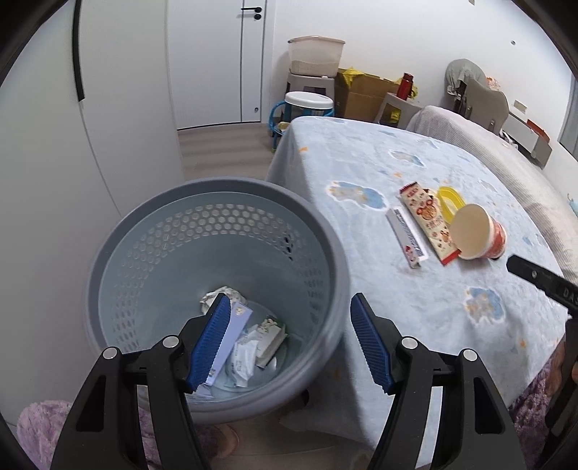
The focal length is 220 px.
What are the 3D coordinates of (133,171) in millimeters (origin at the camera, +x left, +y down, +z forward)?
(425, -203, 467)

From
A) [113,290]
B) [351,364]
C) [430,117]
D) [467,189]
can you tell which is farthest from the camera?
[430,117]

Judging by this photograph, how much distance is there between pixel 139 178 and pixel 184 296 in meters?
0.41

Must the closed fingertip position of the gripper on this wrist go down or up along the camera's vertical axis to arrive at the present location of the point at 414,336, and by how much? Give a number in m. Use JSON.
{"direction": "down", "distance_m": 0.045}

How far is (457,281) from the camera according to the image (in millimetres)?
207

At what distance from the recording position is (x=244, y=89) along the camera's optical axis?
1.37m

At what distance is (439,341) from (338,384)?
10.3 centimetres

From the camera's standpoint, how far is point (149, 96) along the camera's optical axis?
0.46m

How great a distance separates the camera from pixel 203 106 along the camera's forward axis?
1.42 metres

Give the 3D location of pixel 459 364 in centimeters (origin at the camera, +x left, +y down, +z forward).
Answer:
(-6.4, 4.4, 5.7)

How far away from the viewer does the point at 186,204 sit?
267 millimetres

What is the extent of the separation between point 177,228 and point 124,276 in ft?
0.33

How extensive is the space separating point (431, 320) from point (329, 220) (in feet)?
0.51

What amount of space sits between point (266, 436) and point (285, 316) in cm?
36.1

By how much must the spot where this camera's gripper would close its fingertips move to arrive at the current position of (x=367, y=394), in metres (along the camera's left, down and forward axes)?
(-0.059, 0.076, 0.003)

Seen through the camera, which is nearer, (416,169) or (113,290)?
(113,290)

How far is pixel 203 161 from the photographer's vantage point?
3.916 feet

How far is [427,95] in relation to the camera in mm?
1399

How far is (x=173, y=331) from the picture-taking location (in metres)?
0.32

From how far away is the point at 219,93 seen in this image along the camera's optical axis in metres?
1.36

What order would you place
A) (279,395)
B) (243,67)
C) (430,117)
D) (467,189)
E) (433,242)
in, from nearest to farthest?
(279,395) → (433,242) → (467,189) → (430,117) → (243,67)

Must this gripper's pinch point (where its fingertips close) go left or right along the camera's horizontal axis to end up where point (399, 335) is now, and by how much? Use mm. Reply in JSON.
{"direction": "right", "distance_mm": 46}

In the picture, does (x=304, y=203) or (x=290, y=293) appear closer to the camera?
(x=304, y=203)

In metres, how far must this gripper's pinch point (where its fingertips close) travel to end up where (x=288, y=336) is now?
0.27

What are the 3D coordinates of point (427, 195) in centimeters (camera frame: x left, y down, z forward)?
(-18.7, -7.1, 25.5)

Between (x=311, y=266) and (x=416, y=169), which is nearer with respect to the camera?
(x=311, y=266)

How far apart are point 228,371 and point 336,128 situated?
548mm
